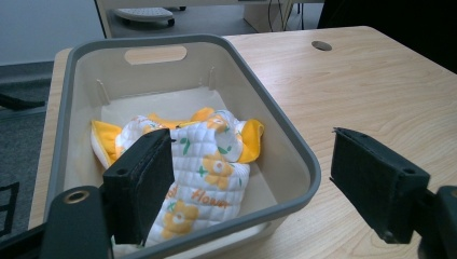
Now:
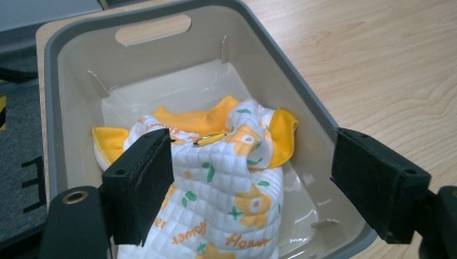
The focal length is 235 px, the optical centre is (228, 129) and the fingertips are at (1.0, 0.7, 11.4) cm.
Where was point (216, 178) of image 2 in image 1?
[190, 148]
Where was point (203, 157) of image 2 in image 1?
[182, 133]
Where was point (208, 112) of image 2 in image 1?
[191, 116]
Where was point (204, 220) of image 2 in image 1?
[176, 185]
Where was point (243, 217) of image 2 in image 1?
[207, 175]
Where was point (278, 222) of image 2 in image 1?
[240, 196]
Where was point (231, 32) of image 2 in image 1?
[217, 65]
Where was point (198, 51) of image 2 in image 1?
[190, 77]
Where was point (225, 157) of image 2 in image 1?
[199, 130]
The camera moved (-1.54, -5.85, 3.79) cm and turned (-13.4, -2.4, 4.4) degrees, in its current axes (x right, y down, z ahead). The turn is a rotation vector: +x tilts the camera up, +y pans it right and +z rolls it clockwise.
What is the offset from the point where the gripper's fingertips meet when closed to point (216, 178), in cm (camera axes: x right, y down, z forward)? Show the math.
Same point in image 1: (190, 148)
Lens distortion: small
Corrected for the turn = (190, 148) rotated by (13.4, 2.4, -4.4) degrees = (199, 95)
Shift in y = 95 - 178 = -83 px
Pixels from centre = 95 - 129 = -34 px
Depth = (focal length × move down - pixels from centre × move ahead) / shift = (235 × (-5.85) - (-34) × 3.79) / (-83) = (-1374.75 - (-128.86)) / (-83) = -1245.89 / (-83) = 15.0 cm
Right of the camera = (x - centre x) × depth / focal length = (216 - 228) × 15.0 / 235 = -0.8 cm
Down from the camera = (y - centre y) × depth / focal length = (178 - 129) × 15.0 / 235 = 3.1 cm
From the fingertips = (right, down, depth) - fingertips = (-0.8, 3.1, 15.0) - (1.0, 0.7, 11.4) = (-1.8, 2.4, 3.6) cm
Would the fingertips close on that exact spot? no
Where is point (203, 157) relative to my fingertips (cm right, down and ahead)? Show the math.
Same point in image 1: (182, 133)
Lens distortion: small
Corrected for the turn = (182, 133) rotated by (13.4, 2.4, -4.4) degrees = (190, 81)
Shift in y = 81 - 157 = -76 px
Pixels from centre = 81 - 129 = -48 px
Depth = (focal length × move down - pixels from centre × move ahead) / shift = (235 × (-5.85) - (-48) × 3.79) / (-76) = (-1374.75 - (-181.92)) / (-76) = -1192.83 / (-76) = 15.7 cm
Right of the camera = (x - centre x) × depth / focal length = (203 - 228) × 15.7 / 235 = -1.7 cm
Down from the camera = (y - centre y) × depth / focal length = (157 - 129) × 15.7 / 235 = 1.9 cm
From the fingertips = (right, down, depth) - fingertips = (-1.7, 1.9, 15.7) - (1.0, 0.7, 11.4) = (-2.7, 1.2, 4.3) cm
Would the fingertips close on that exact spot? no
